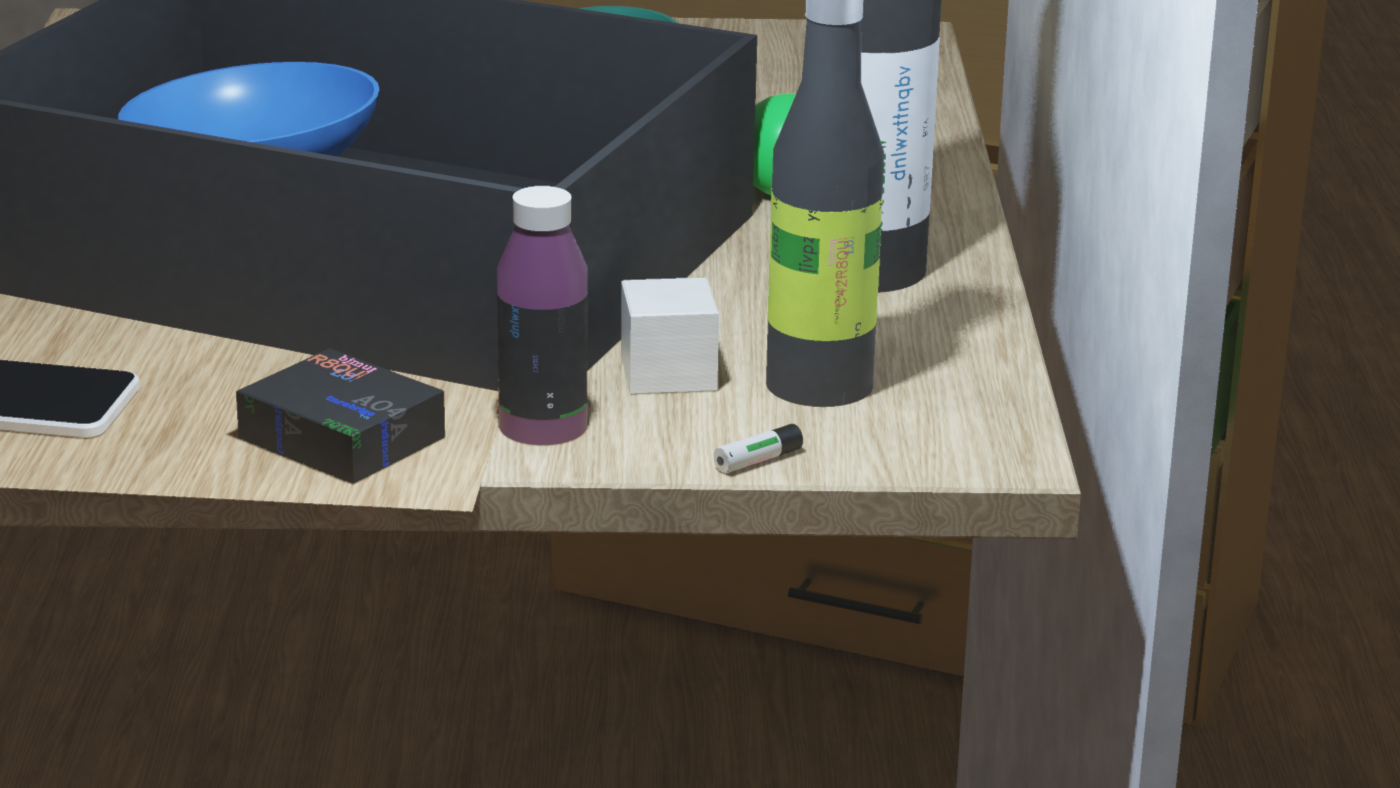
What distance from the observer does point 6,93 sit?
5.745 feet

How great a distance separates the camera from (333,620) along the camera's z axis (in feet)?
10.500

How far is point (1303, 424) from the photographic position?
3.690m

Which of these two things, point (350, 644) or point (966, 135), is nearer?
point (966, 135)

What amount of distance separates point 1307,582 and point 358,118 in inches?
73.52

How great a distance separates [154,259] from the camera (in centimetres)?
166.6

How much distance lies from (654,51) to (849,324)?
318 millimetres

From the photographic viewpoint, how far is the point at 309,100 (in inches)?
71.36

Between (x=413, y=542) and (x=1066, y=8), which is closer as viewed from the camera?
(x=1066, y=8)

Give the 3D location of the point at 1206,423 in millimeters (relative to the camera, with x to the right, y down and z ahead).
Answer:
(258, 15, 1491)

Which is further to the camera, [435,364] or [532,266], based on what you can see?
[435,364]

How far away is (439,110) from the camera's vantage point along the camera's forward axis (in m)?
1.902

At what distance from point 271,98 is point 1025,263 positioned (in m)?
0.581

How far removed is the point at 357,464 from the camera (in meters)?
1.505

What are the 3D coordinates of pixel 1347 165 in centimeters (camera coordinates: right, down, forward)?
(100.2, -35.4, 452.4)

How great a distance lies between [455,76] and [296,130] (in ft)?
0.427

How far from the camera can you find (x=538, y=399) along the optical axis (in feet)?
5.057
